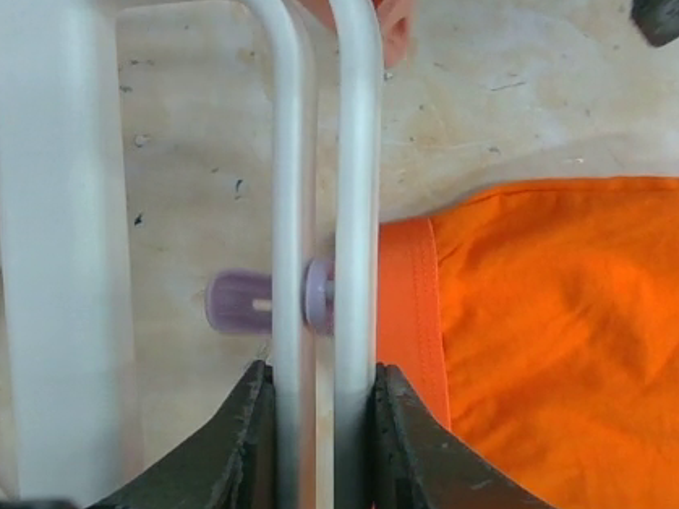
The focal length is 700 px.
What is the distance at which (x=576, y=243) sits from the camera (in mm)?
218

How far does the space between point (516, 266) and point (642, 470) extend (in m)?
0.075

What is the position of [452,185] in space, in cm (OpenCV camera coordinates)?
(3.7, -2.2, 23.3)

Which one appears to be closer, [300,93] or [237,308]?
[300,93]

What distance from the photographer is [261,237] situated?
0.229 metres

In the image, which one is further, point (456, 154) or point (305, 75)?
point (456, 154)

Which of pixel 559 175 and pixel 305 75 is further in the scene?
pixel 559 175

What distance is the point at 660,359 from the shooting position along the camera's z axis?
0.220 metres

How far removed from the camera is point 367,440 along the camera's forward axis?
0.124 meters

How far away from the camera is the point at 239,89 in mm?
231

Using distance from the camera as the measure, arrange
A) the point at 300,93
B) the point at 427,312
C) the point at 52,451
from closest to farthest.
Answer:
1. the point at 300,93
2. the point at 52,451
3. the point at 427,312

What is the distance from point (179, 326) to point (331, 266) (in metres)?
0.113

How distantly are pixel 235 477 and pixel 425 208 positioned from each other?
0.515 ft

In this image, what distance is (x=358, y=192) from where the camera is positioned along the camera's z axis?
0.392ft

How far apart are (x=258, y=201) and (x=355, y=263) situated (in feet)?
0.374

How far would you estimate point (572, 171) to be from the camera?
0.235 m

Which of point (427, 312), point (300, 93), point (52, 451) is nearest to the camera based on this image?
point (300, 93)

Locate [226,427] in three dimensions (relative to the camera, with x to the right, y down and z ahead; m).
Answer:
(-0.017, 0.026, 0.105)

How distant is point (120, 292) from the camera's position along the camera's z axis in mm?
142

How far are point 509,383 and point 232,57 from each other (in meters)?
0.138

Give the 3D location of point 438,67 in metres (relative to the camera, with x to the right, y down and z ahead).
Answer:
(0.032, -0.061, 0.234)

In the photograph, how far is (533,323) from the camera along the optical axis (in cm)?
22.4

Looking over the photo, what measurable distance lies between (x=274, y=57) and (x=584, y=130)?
5.73 inches
